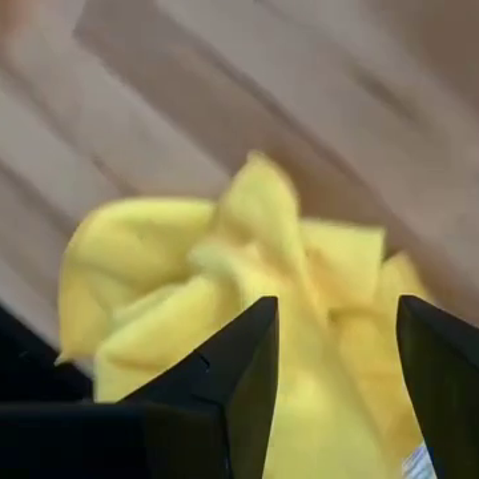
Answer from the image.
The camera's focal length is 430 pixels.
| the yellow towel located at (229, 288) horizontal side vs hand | left |
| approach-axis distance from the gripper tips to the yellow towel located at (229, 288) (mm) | 67 |
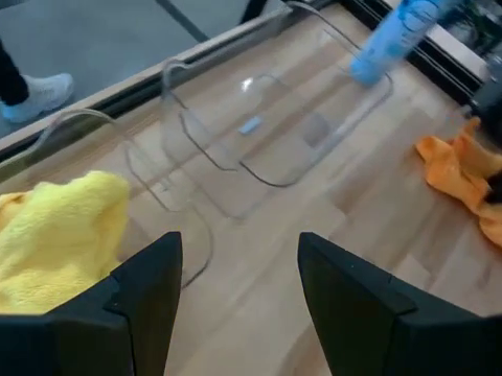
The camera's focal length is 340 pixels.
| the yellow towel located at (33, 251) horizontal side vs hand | left |
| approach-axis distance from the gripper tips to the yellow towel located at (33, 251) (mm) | 130 |
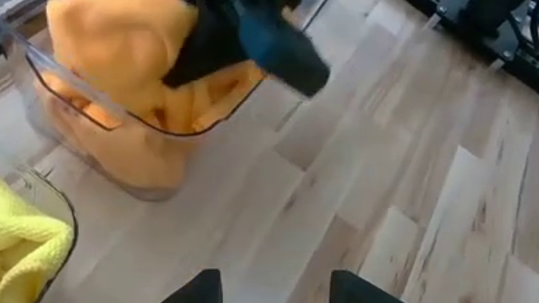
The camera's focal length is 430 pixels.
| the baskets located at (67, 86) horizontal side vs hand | left |
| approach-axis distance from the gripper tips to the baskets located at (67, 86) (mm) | 199 |
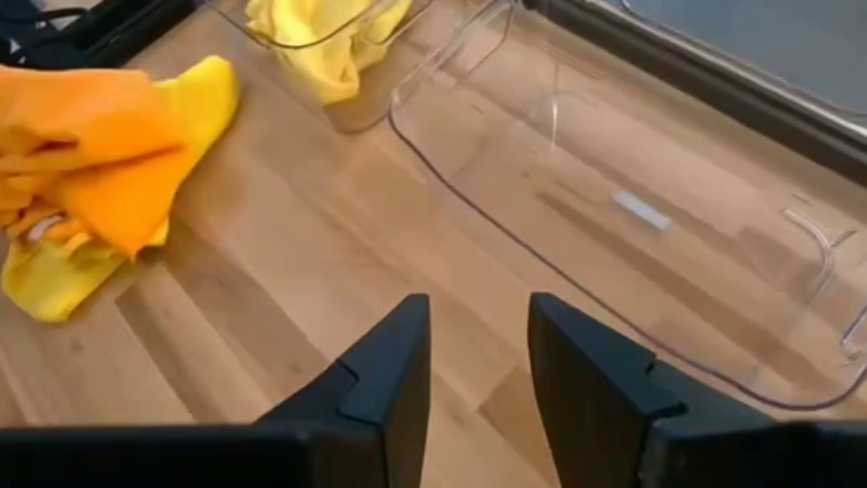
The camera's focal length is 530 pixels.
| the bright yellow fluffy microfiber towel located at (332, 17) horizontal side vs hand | left |
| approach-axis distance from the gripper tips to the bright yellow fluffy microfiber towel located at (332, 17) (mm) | 373 |
